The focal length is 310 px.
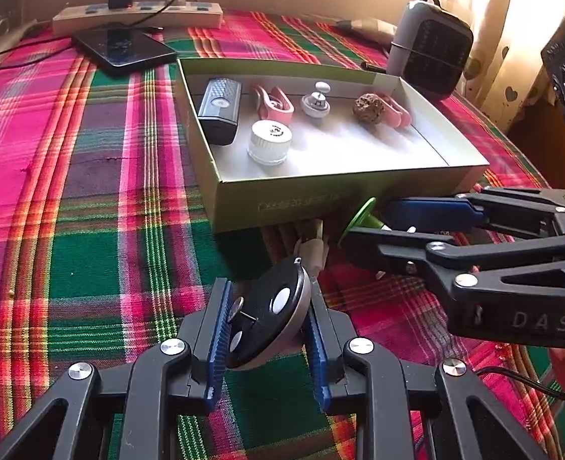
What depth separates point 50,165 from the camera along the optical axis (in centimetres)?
15.6

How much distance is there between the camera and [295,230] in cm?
17.5

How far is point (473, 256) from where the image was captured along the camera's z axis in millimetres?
95

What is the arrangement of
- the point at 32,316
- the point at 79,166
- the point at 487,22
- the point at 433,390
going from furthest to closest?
the point at 487,22, the point at 79,166, the point at 32,316, the point at 433,390

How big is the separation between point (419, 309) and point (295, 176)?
0.339ft

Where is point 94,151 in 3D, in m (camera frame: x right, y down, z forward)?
(-0.123, -0.050, 0.172)

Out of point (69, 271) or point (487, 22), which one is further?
point (487, 22)

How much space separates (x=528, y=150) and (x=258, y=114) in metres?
1.110

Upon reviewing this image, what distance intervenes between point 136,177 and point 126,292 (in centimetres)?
7.6

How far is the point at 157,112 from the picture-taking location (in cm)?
21.3

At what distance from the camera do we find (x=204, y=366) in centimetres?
7.4

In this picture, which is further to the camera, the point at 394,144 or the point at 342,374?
the point at 394,144

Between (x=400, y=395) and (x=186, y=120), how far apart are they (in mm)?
189

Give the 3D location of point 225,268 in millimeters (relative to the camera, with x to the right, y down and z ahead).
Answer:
(-28, 19, 150)

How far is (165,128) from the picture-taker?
20.2cm

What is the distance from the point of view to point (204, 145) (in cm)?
14.7

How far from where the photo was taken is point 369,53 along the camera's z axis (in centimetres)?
47.3

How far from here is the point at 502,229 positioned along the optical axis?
0.471ft

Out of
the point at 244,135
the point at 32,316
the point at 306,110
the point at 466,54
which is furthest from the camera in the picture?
the point at 466,54

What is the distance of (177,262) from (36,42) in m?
0.407

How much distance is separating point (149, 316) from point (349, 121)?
0.235m

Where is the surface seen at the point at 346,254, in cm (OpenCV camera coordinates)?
(3.0, 1.2, 14.6)
